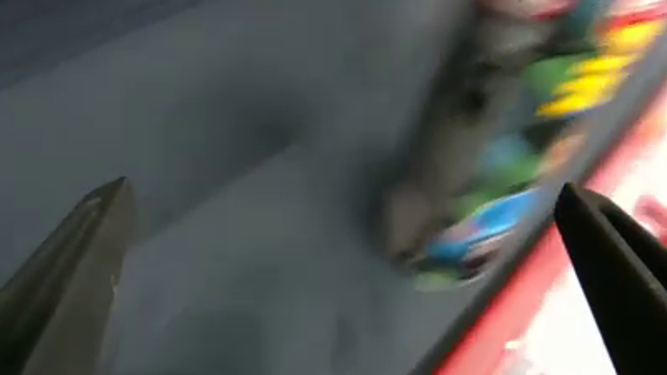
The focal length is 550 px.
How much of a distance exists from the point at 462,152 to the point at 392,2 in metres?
0.270

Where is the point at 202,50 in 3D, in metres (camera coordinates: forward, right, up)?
(0.374, -0.089, 0.092)

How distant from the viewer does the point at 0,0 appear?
301mm

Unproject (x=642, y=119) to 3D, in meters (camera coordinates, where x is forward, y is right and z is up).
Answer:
(0.394, 0.216, 0.047)

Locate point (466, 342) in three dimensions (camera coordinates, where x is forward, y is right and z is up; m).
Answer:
(0.254, 0.062, -0.074)

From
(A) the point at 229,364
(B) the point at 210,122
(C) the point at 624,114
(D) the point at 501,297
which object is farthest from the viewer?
(C) the point at 624,114

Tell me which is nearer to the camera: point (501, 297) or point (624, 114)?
point (501, 297)

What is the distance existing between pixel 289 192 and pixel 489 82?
13.2 centimetres

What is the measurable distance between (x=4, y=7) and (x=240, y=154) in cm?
15.7

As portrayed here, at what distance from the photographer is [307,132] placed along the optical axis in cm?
33.2

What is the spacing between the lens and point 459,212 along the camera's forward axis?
242 millimetres

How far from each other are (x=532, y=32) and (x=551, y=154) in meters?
0.053

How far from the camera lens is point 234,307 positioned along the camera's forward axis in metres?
0.245

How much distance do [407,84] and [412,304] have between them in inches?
6.90

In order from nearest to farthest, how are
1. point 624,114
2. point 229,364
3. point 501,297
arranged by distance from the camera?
point 229,364
point 501,297
point 624,114

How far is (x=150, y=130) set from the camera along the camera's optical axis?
0.315m

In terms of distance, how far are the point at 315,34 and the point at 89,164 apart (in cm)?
19.4

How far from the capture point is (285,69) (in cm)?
37.2

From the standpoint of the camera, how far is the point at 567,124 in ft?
0.671

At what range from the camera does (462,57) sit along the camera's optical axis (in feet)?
0.677

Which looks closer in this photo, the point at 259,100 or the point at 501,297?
the point at 501,297

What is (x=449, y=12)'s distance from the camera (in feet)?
1.506

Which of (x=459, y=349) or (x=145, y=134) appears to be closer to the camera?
(x=459, y=349)
